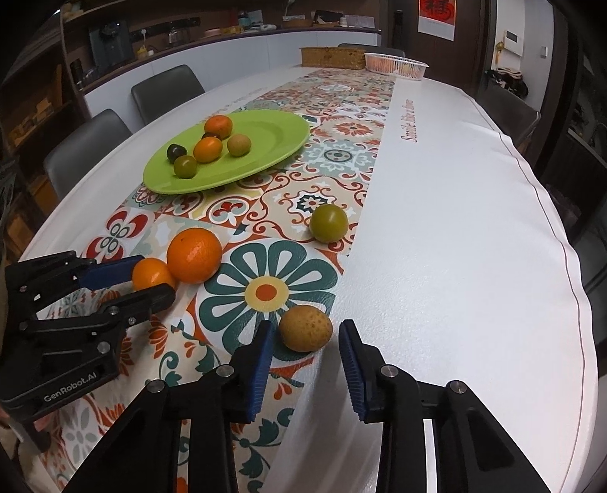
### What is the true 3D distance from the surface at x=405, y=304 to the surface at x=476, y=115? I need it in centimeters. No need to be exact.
It's about 62cm.

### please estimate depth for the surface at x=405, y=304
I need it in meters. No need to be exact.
Estimated at 0.14m.

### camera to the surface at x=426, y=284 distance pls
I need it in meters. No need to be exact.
It's 0.15m away.

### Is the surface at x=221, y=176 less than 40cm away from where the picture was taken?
Yep.

